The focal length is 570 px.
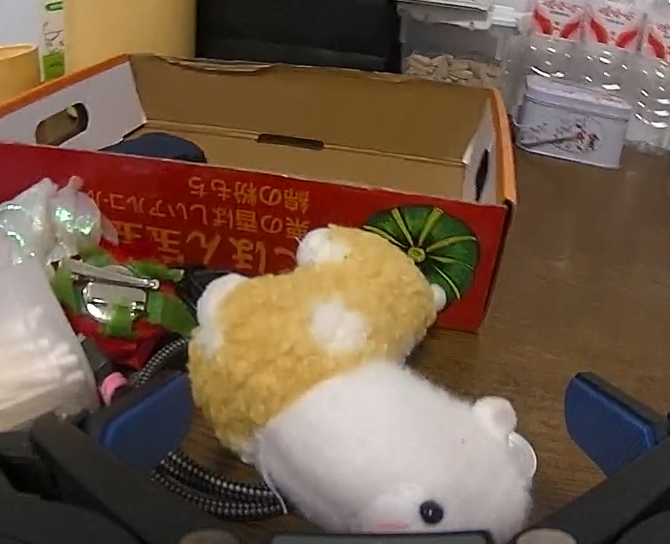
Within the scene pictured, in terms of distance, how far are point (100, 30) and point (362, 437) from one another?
0.474 metres

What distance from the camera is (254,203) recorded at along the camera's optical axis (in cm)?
25.8

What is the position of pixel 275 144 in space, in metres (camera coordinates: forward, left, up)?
(0.478, 0.051, 0.108)

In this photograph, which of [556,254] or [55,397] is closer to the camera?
[55,397]

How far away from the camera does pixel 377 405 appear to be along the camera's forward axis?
0.506 feet

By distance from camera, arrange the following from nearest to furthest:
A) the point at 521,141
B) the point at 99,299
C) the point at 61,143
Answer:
the point at 99,299 → the point at 61,143 → the point at 521,141

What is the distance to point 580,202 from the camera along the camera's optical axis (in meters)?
0.423

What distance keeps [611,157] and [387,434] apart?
451mm

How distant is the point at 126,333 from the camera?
0.227 metres

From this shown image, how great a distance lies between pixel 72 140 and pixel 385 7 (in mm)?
315

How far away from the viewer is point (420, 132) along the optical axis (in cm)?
45.1

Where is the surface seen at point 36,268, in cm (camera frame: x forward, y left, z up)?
(20.7, 11.9, 0.0)

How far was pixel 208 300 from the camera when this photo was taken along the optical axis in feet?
0.571

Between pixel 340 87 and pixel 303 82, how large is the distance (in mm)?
31

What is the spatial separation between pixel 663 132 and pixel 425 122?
1.004 feet

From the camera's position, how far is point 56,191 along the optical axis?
246mm

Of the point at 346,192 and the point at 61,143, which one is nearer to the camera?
the point at 346,192

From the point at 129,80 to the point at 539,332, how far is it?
1.326 ft

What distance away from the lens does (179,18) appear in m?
0.502

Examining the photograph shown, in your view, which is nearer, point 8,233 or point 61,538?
point 61,538

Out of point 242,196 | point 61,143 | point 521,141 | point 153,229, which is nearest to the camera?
point 242,196

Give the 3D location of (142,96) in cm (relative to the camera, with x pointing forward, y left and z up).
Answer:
(48.8, 17.9, 15.8)

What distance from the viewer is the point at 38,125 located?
1.212ft
